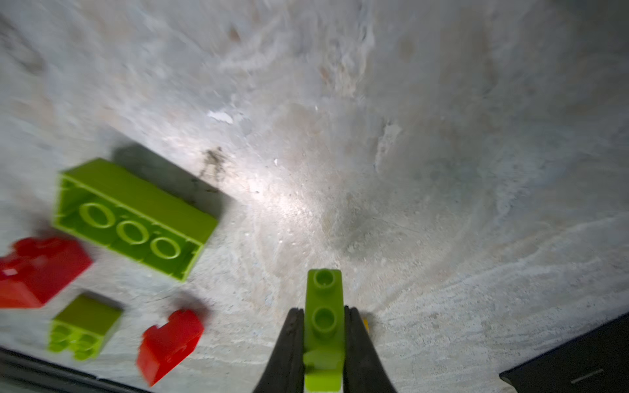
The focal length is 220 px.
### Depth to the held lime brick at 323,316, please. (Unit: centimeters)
About 8.1 cm.

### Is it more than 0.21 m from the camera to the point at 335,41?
Nope.

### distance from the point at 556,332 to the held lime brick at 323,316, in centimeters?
About 23.4 cm.

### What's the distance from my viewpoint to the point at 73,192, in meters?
About 0.100 m.

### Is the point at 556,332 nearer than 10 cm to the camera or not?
Nope.

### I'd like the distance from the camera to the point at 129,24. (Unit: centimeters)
About 8.8 cm.

